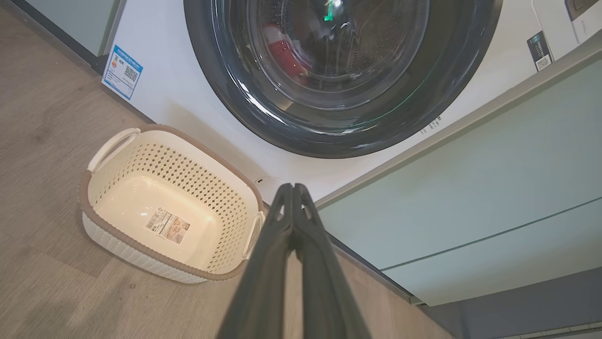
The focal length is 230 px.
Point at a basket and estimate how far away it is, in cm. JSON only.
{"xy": [172, 205], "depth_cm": 52.6}
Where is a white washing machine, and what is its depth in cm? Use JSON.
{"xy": [310, 85], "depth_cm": 47.2}
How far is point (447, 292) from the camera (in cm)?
93.3
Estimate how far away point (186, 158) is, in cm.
50.5
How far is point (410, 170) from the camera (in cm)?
54.7
